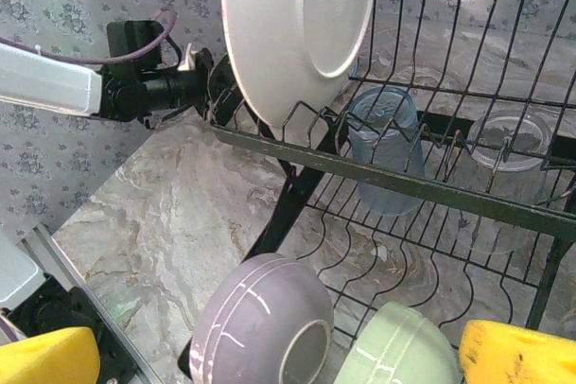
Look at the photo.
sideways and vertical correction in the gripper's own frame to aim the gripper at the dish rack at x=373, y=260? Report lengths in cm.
12.2 centimeters to the right; 18.8 centimeters down
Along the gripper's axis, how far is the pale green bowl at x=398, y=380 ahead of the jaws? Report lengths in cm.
9.6 centimeters
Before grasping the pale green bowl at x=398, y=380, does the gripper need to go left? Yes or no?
No
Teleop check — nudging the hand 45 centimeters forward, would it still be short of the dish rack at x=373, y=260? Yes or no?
No
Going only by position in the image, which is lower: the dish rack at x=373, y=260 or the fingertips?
The fingertips
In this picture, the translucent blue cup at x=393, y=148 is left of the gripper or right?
Right
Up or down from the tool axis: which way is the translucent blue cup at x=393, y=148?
Down
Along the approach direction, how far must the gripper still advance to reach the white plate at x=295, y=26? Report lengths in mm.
182 millimeters
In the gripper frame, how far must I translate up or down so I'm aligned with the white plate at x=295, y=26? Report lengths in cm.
7.3 centimeters up
